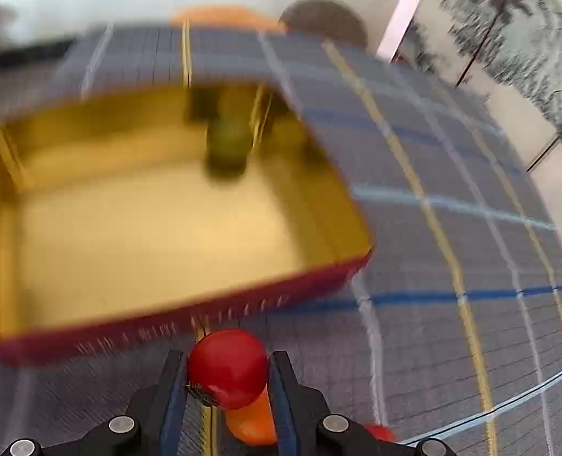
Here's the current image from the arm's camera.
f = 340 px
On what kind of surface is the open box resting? It is resting on a dark cloth patterned with crossing stripes.
Estimate how far from the lens the spot at pixel (484, 381) is. 21.7 cm
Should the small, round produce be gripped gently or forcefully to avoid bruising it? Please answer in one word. Gently
What is the distance between the spot at pixel (185, 257) and the red fruit at (227, 368), measured point to point? 11.5 cm
What's the extra depth of the spot at pixel (415, 82) beyond the spot at pixel (185, 257)? 29.1 cm
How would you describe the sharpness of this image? The image is somewhat blurry, particularly around the box.
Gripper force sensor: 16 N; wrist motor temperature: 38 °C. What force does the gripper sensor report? It reports 16 N.
